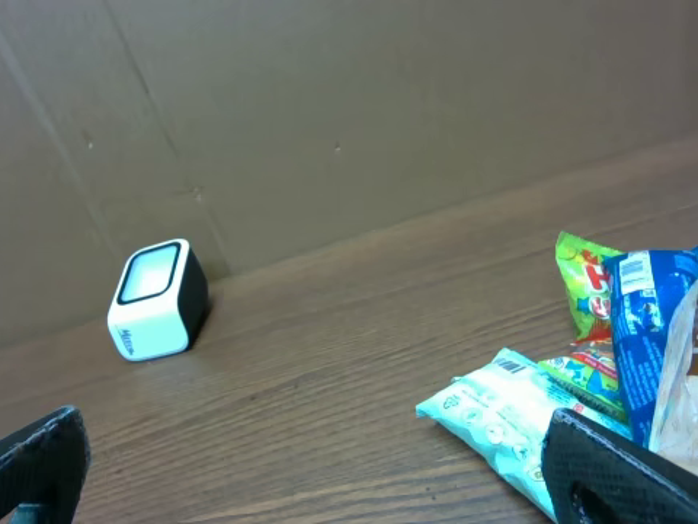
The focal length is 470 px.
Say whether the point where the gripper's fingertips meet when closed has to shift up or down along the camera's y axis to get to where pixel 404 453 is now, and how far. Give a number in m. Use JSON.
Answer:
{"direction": "down", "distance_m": 0.090}

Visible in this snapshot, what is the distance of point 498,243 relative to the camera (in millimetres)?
504

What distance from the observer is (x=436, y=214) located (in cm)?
61.1

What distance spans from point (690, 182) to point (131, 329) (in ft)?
1.963

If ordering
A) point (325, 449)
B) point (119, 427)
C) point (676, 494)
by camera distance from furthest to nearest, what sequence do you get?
1. point (119, 427)
2. point (325, 449)
3. point (676, 494)

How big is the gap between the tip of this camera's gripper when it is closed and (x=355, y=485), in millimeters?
231

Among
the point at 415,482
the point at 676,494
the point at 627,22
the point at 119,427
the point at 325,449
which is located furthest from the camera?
the point at 627,22

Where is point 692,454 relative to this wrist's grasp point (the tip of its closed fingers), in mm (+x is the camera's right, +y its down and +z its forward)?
(125, 31, 75)

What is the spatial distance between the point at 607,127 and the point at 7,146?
0.750 meters

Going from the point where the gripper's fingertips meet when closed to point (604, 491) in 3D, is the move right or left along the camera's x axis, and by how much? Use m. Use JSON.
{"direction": "right", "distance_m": 0.049}

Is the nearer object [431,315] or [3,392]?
[431,315]

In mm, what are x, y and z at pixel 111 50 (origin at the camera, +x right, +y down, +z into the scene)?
(-277, -246, 525)

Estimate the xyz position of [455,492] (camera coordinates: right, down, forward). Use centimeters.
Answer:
(6.1, 13.2, 27.6)

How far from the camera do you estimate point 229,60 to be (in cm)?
53.7

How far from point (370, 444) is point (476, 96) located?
1.408 ft

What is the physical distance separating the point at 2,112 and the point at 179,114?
22.2cm

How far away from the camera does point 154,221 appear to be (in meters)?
0.620

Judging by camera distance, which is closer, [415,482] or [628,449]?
[628,449]

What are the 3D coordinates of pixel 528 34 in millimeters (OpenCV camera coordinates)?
(202, -257, 546)

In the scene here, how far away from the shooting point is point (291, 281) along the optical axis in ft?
1.885

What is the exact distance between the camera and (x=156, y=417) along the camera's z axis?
418 millimetres

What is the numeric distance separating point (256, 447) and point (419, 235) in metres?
0.322

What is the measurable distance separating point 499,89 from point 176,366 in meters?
0.484

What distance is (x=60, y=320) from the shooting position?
0.676m

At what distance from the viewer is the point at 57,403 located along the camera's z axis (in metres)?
0.491

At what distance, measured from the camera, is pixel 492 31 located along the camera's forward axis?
54.2 cm

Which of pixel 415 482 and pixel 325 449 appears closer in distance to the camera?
pixel 415 482
